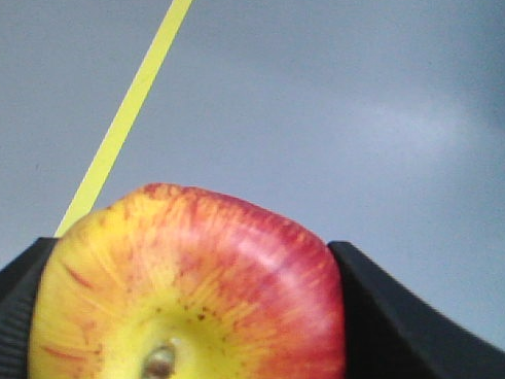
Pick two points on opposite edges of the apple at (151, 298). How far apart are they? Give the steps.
Physical span ~ 5.9 cm
Endpoints: (37, 298), (341, 298)
Span in pixels = 341 - 37 = 304 px
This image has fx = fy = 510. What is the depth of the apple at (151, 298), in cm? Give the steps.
Depth = focal length * physical span / span in pixels = 510 * 5.9 / 304 = 9.9 cm
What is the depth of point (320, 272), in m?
0.100
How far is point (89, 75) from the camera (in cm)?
145.3
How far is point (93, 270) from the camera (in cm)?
9.7
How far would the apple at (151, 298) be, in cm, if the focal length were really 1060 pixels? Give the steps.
Depth = focal length * physical span / span in pixels = 1060 * 5.9 / 304 = 20.6 cm
